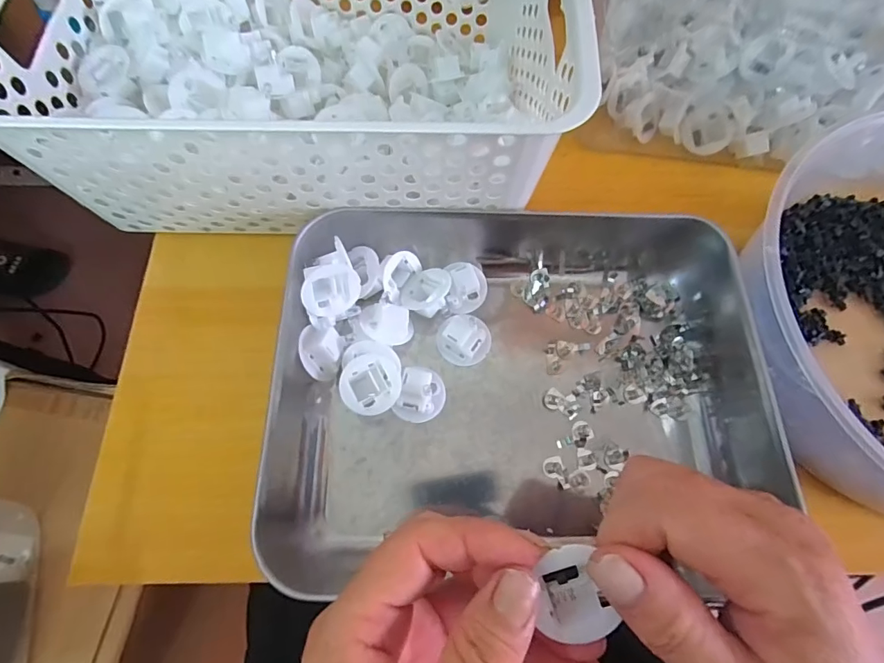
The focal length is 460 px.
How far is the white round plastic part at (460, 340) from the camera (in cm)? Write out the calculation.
Edges: (436, 340), (492, 340)
Actual span ≈ 3.4 cm
Span in the image = 492 - 436 = 56 px
Depth = focal length × actual span / span in the image = 460 × 3.4 / 56 = 27.9 cm
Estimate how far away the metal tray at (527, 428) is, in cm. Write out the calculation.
Edges: (255, 493), (803, 493)
Actual span ≈ 31.0 cm
Span in the image = 803 - 255 = 548 px
Depth = focal length × actual span / span in the image = 460 × 31.0 / 548 = 26.0 cm
